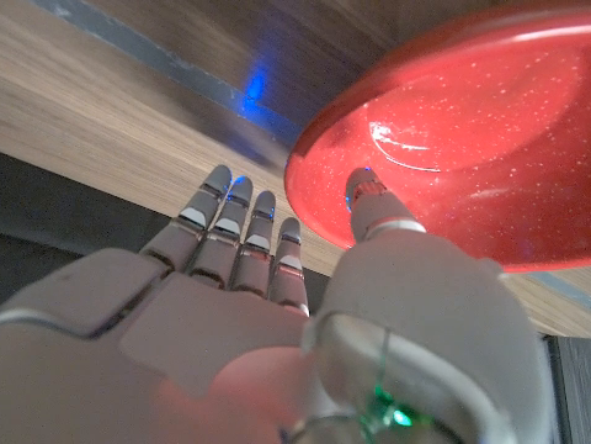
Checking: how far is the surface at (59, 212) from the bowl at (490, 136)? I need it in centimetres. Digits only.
42.8
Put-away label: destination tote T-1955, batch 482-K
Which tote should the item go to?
Tote T-1955
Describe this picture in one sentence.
A grey robotic hand with its fingers extended is next to a shiny red dish with white speckles, with a wood-grain surface behind them.
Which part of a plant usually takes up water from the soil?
The roots
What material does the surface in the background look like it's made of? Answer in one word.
Wood
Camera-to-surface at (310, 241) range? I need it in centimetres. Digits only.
36.6
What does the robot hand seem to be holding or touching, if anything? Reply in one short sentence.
Its thumb is over the speckled red dish and seems to be touching it.
